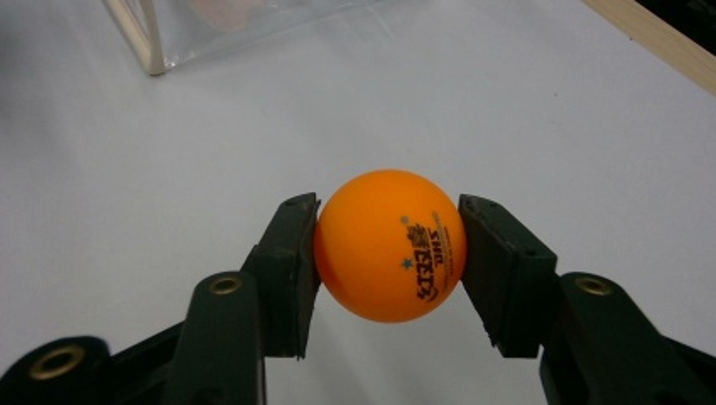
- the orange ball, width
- Roughly 3.4cm
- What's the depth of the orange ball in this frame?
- Roughly 7.2cm
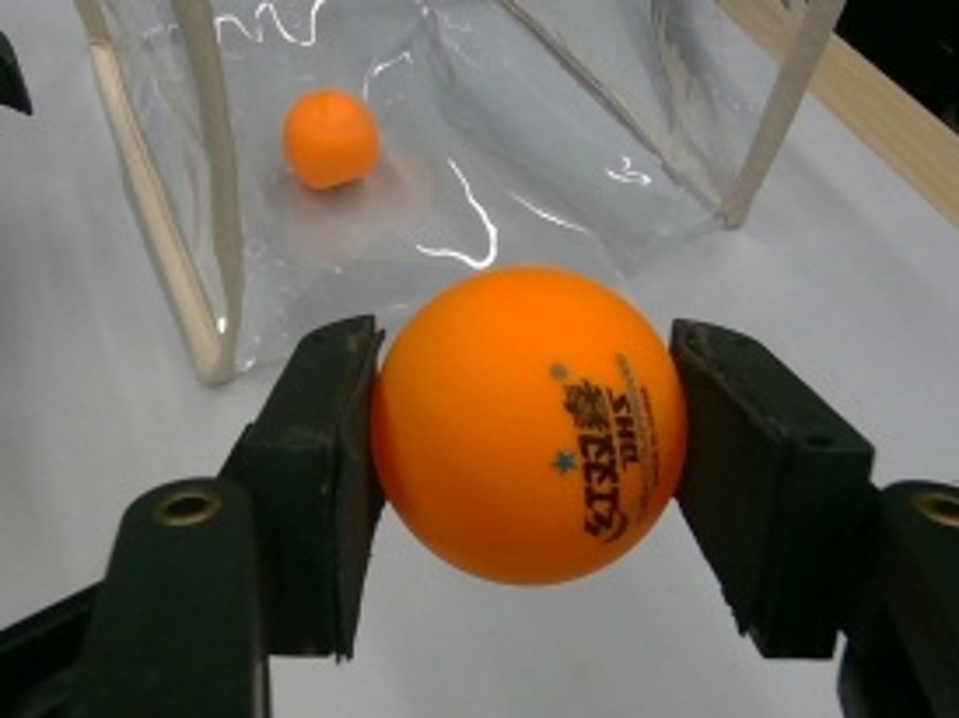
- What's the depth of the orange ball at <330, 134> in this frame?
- Roughly 29.8cm
